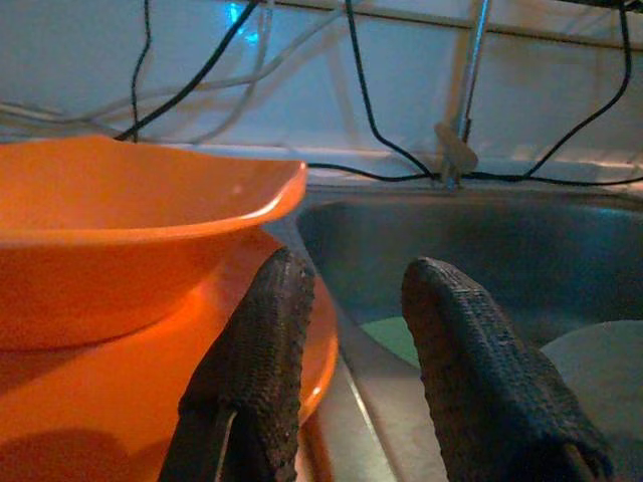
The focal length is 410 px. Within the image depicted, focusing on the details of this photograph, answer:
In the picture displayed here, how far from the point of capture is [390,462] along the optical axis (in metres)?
0.124

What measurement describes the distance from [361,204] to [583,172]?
404 millimetres

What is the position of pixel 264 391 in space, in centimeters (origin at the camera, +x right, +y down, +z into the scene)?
(-0.9, 2.2, 6.1)

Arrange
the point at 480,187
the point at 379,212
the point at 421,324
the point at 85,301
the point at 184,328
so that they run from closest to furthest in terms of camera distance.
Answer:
the point at 421,324 < the point at 85,301 < the point at 184,328 < the point at 379,212 < the point at 480,187

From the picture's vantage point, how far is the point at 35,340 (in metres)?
0.140

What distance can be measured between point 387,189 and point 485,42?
0.237 metres

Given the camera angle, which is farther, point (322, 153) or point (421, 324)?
point (322, 153)

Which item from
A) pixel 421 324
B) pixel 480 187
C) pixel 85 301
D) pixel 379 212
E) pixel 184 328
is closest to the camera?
pixel 421 324

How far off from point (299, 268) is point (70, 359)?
108 mm

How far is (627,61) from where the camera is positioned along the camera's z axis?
515 mm

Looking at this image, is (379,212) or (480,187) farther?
(480,187)

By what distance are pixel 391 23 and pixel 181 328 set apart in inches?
18.06

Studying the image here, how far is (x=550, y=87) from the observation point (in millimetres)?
566

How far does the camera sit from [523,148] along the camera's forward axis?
59.8cm

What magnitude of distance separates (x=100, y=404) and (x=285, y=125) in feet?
1.411

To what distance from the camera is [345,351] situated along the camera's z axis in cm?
17.4

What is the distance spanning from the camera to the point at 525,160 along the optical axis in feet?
1.980

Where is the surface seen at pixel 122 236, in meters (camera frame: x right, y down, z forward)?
(-0.050, -0.002, 0.098)

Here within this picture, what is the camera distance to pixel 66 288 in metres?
0.110

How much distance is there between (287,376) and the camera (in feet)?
0.221

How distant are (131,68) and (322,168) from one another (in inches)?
9.58

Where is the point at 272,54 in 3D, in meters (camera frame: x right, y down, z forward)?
(-0.063, -0.222, 0.474)

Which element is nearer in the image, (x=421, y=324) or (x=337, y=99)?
(x=421, y=324)
